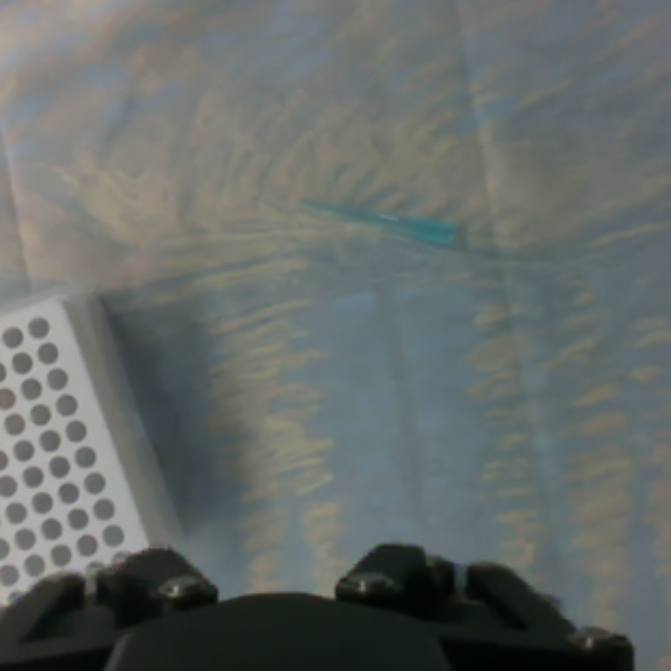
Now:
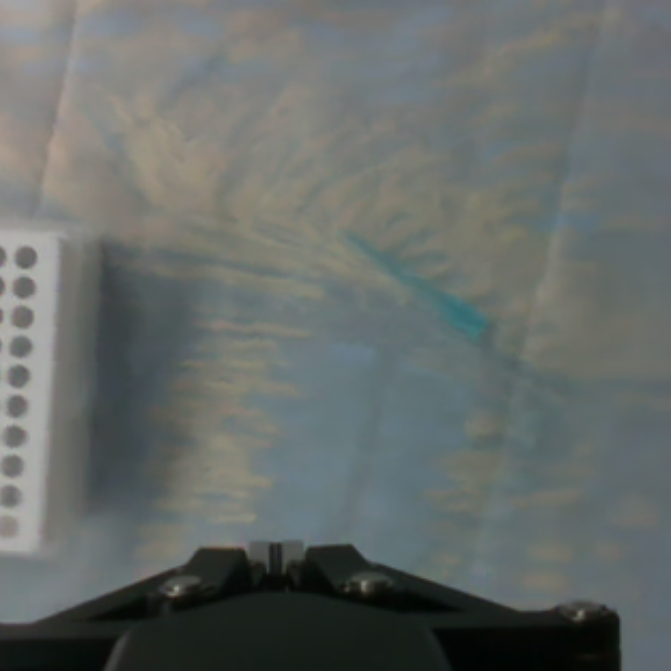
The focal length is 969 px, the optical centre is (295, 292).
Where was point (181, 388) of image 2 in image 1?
[218, 391]
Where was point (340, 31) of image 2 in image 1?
[228, 32]
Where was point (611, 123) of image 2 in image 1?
[490, 16]
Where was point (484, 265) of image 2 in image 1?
[433, 180]
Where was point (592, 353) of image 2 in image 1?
[555, 217]
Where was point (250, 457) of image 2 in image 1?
[301, 426]
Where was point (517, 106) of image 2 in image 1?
[404, 34]
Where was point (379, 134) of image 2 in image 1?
[297, 105]
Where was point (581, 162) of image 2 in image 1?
[478, 59]
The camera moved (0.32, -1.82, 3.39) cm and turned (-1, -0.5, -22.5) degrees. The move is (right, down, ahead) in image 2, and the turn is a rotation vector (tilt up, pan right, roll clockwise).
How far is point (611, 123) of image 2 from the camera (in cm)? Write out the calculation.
In image 1: (490, 16)
Lens distortion: small
With the camera's turn undone = (490, 16) rotated by (1, 0.5, 22.5) degrees = (594, 96)
Disparity in y = 96 - 123 = -27 px
Pixels from centre = 96 - 292 = -196 px
Depth = (focal length * move down - pixels from centre * move ahead) / disparity = (969 * (-1.82) - (-196) * 3.39) / (-27) = (-1763.58 - (-664.44)) / (-27) = -1099.14 / (-27) = 40.7 cm
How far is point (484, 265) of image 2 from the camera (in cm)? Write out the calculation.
In image 1: (433, 180)
Lens distortion: small
With the camera's turn undone = (433, 180) rotated by (1, 0.5, 22.5) degrees = (477, 226)
Disparity in y = 226 - 265 = -39 px
Pixels from centre = 226 - 292 = -66 px
Depth = (focal length * move down - pixels from centre * move ahead) / disparity = (969 * (-1.82) - (-66) * 3.39) / (-39) = (-1763.58 - (-223.74)) / (-39) = -1539.84 / (-39) = 39.5 cm
